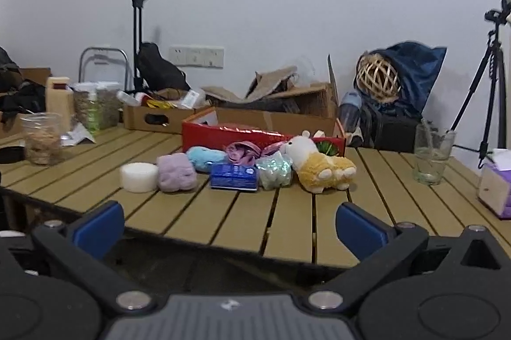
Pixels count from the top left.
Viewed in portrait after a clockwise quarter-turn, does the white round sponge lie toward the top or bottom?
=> top
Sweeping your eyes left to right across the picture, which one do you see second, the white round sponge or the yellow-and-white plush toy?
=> the yellow-and-white plush toy
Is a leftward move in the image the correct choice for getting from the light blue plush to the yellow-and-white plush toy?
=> no
